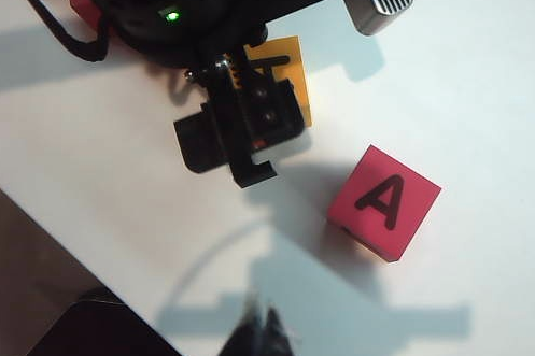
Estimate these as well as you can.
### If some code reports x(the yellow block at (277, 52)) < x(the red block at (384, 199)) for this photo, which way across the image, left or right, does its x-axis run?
right

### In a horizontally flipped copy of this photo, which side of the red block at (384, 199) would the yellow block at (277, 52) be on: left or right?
right

